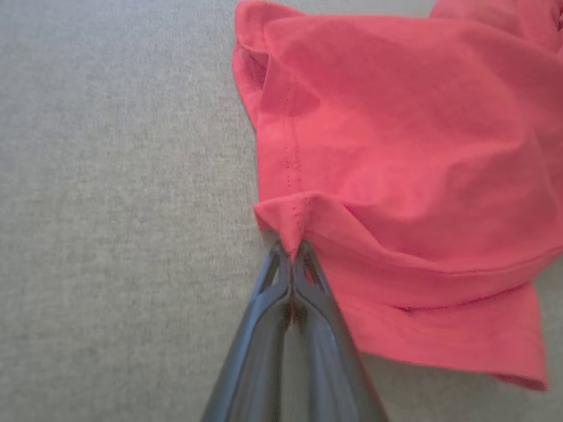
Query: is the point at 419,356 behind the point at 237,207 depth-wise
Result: no
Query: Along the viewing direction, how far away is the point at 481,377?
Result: Approximately 100 mm.
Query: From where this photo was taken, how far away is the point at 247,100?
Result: About 145 mm from the camera.
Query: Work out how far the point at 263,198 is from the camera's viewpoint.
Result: Somewhere near 117 mm.
